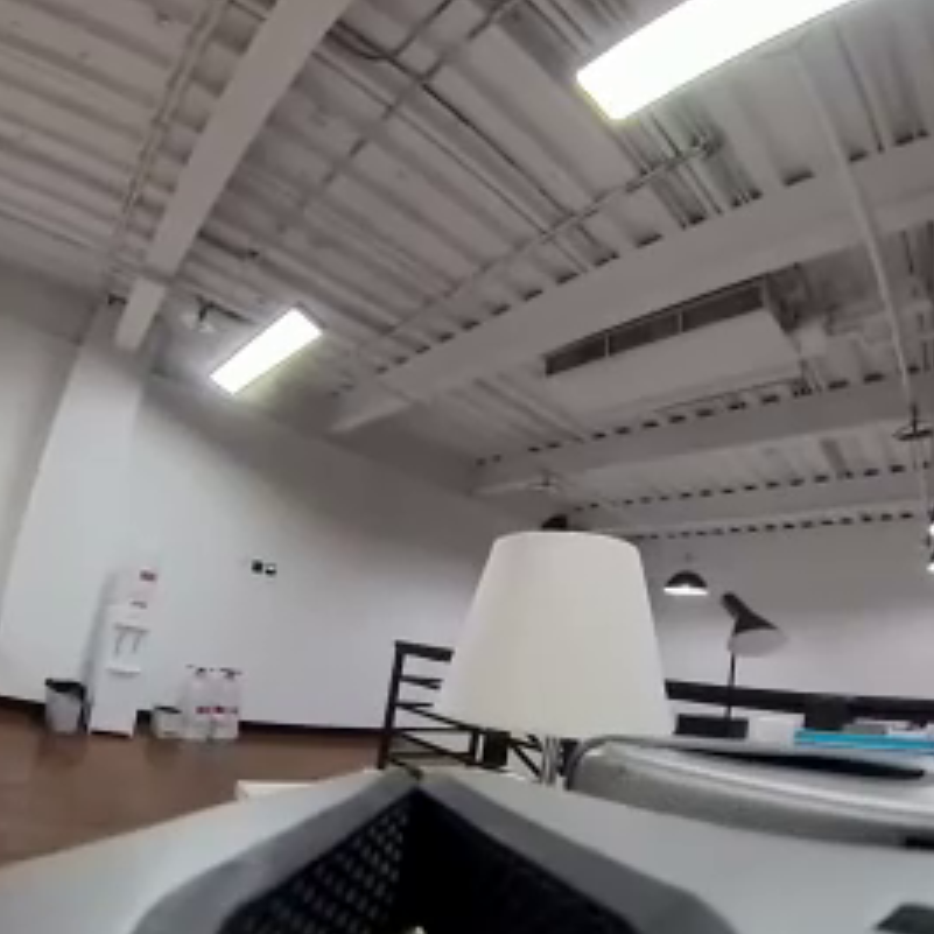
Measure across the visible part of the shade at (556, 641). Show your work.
True size ≈ 16.7 cm
Edges: (556, 533), (556, 736)
Apparent size = 736 - 533 = 203 px
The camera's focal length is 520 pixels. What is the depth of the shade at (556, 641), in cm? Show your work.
Distance = focal length × true size / apparent size = 520 × 16.7 / 203 = 42.8 cm
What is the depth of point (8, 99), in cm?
167.1
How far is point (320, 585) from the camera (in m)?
4.23
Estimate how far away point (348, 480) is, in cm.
445.7
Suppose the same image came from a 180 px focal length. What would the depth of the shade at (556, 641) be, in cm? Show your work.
Distance = focal length × true size / apparent size = 180 × 16.7 / 203 = 14.8 cm
